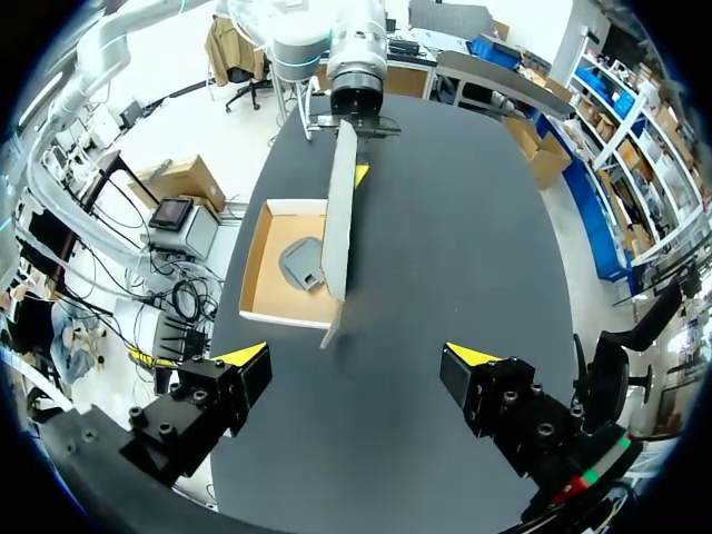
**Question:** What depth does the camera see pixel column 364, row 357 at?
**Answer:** 320 millimeters

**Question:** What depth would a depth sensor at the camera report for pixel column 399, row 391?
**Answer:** 302 millimeters

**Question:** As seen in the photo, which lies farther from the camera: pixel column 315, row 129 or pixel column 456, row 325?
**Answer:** pixel column 456, row 325

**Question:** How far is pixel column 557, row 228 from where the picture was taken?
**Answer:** 1371 millimeters

